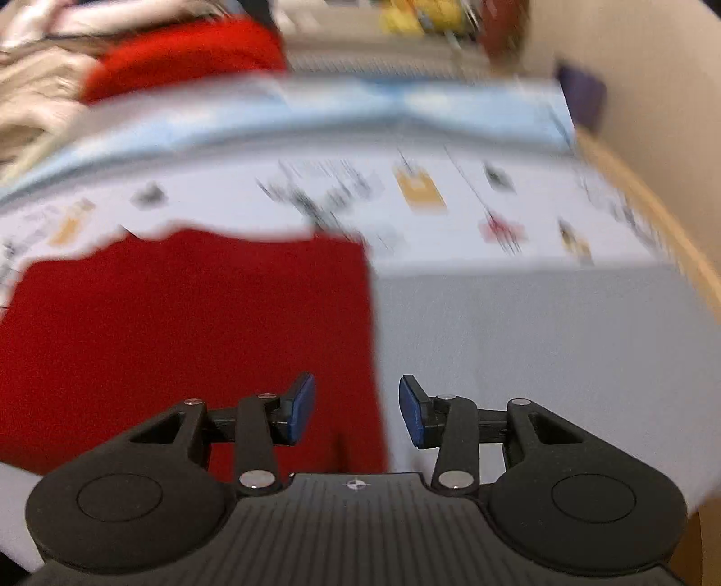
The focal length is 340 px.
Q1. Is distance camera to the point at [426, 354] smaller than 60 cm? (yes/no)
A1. Yes

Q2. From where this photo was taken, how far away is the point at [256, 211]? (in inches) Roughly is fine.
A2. 18 in

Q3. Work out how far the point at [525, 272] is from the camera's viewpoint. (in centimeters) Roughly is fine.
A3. 40 cm

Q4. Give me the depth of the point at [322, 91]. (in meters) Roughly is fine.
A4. 0.75 m

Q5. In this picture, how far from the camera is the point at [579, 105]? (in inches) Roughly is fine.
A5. 37 in

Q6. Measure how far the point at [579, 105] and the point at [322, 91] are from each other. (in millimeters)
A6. 987 mm

